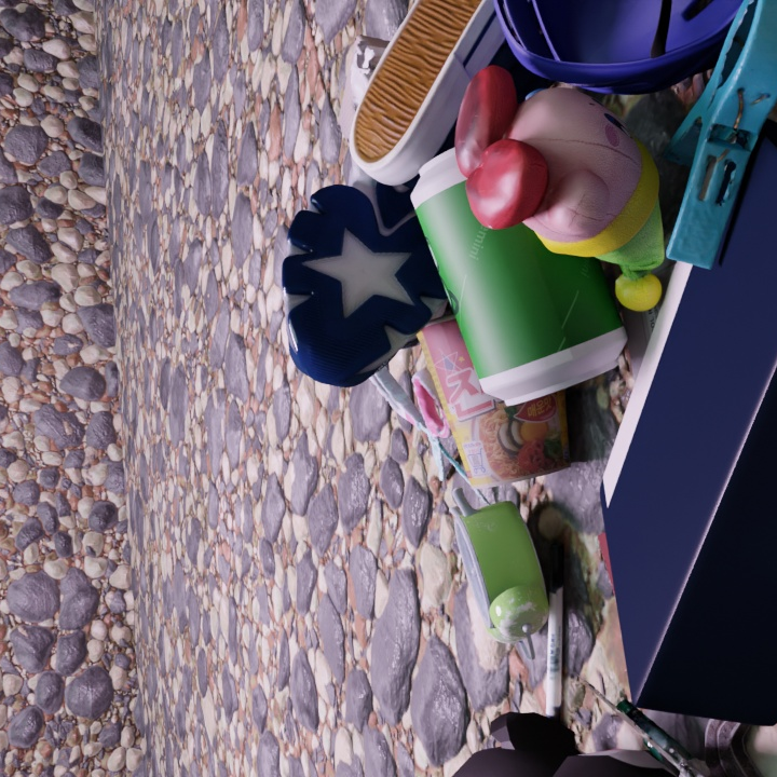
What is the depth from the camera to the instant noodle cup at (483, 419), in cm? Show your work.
Opposite edges: (452, 317), (512, 481)
Actual size parallel to the image plane ≈ 11.5 cm
Size in the image = √((512 - 452)² + (481 - 317)²) = 175 px
Focal length ≈ 990 px
Depth = focal length · actual size / size in the image = 990 · 11.5 / 175 = 65.1 cm
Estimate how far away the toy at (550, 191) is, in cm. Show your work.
Opposite edges: (457, 121), (664, 242)
Actual size parallel to the image plane ≈ 12.0 cm
Size in the image = √((664 - 457)² + (242 - 121)²) = 240 px
Depth = focal length · actual size / size in the image = 990 · 12.0 / 240 = 49.5 cm
